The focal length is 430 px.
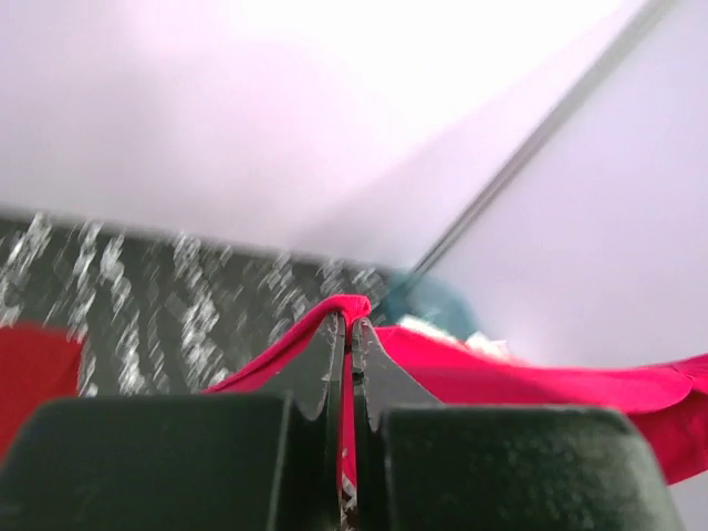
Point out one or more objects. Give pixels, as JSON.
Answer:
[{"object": "cloth", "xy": [520, 382]}]

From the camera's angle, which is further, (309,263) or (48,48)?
(309,263)

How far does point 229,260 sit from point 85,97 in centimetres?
37.7

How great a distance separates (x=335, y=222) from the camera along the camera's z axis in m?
0.98

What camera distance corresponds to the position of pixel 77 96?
1.952 feet

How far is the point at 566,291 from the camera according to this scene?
91.2 centimetres

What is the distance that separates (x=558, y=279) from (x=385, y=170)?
440 mm

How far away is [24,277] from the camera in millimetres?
621

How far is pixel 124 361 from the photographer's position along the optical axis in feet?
2.02

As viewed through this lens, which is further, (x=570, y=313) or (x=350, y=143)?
(x=570, y=313)

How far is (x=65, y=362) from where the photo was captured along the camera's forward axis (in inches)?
21.36

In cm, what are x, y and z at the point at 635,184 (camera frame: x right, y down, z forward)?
(53.9, -16.5, 82.2)

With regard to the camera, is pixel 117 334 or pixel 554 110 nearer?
pixel 117 334

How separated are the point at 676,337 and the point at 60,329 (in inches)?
39.03

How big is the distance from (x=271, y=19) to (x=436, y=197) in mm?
560

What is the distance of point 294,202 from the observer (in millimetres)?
892

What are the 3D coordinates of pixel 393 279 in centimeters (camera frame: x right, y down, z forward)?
(10.2, 2.6, 116.8)

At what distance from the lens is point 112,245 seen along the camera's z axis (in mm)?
744
